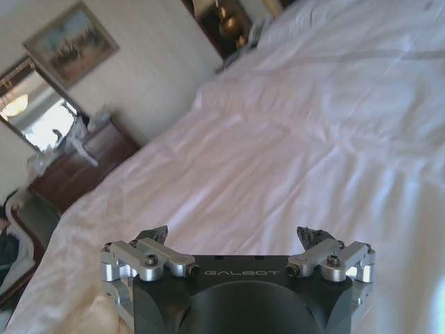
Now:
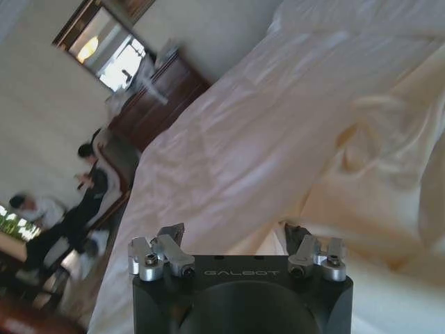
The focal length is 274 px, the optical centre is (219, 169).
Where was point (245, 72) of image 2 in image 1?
[168, 140]
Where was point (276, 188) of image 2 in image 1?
[173, 244]
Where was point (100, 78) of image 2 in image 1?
[26, 137]
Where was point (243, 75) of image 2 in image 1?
[165, 143]
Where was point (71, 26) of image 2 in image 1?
[1, 84]
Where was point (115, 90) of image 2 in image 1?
[41, 149]
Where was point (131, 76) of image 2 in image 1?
[62, 136]
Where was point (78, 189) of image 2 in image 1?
out of view
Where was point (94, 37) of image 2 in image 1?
[24, 97]
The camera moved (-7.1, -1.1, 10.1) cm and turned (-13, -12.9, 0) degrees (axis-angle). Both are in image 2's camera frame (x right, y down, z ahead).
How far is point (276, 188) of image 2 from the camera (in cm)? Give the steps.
In image 1: (173, 244)
Lens distortion: small
Corrected for the turn = (173, 244) rotated by (13, 12.9, 0) degrees = (236, 179)
Disparity in x = 236 − 276 = -40 px
Pixels from centre = 236 − 219 = 17 px
Depth = (focal length × move right − pixels from centre × move ahead) ÷ disparity = (274 × (-7.1) − 17 × 10.1) ÷ (-40) = (-1945.4 − 171.7) ÷ (-40) = -2117.1 ÷ (-40) = 52.9 cm
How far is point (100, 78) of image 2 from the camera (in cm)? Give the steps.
In image 1: (26, 137)
Lens distortion: small
Corrected for the turn = (26, 137) rotated by (13, 12.9, 0) degrees = (100, 79)
Disparity in y = 79 − 78 = 1 px, too small to triangulate
Estimated depth ≈ 322.0 cm
